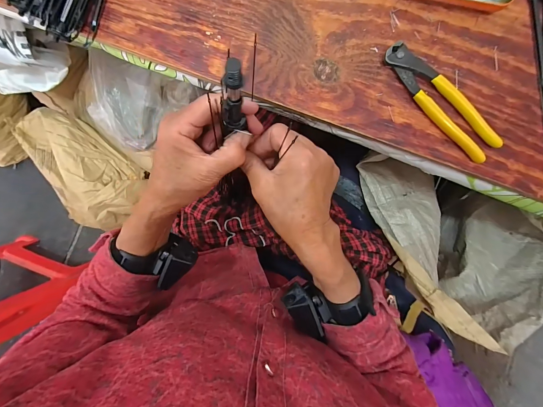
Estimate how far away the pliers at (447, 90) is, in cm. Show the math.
Opposite edges: (394, 43), (494, 148)
Real span across the view ~ 16.9 cm
Span in the image = sqrt((494 - 394)**2 + (148 - 43)**2) = 145 px
Focal length ~ 260 px
Distance from the camera = focal length * real span / span in the image = 260 * 16.9 / 145 = 30.3 cm
